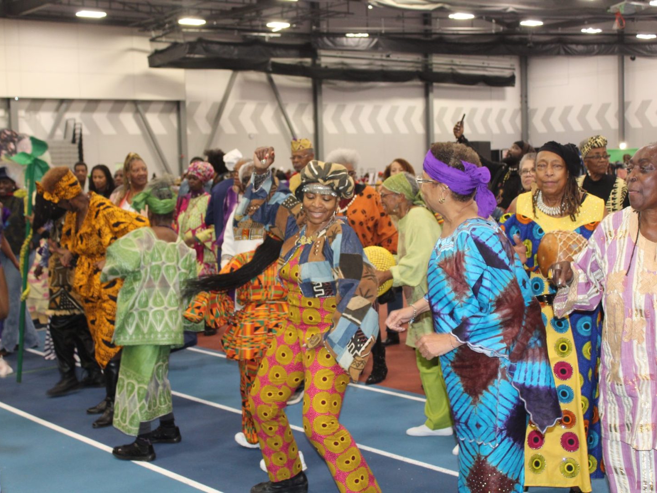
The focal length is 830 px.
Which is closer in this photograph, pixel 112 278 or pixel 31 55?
pixel 112 278

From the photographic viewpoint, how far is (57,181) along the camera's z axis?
241 inches

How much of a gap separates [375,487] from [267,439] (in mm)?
676

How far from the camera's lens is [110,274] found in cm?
532

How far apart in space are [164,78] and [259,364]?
1770cm

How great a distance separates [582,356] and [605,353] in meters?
1.02

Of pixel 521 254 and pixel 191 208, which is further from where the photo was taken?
pixel 191 208

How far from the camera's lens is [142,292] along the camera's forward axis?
533 centimetres

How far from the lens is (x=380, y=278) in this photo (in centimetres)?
491

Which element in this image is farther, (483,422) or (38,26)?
(38,26)

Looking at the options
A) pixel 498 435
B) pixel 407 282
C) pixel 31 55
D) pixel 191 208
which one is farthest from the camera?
pixel 31 55

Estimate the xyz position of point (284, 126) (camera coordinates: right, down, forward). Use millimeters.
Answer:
(-1263, -3411, 23500)

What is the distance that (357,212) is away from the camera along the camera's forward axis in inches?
284

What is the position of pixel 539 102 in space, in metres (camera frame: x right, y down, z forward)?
(7.17, -4.88, 28.20)

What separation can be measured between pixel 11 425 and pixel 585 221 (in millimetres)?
4490

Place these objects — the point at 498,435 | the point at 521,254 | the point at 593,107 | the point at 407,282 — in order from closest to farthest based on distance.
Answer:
the point at 498,435 → the point at 521,254 → the point at 407,282 → the point at 593,107

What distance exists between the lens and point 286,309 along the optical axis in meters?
4.82

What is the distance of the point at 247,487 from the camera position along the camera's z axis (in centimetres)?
485

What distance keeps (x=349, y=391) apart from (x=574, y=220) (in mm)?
3162

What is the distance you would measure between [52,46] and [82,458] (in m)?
16.2

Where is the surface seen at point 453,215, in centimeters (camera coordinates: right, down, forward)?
(52, -13, 344)

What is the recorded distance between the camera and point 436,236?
541 centimetres

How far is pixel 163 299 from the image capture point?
17.6ft
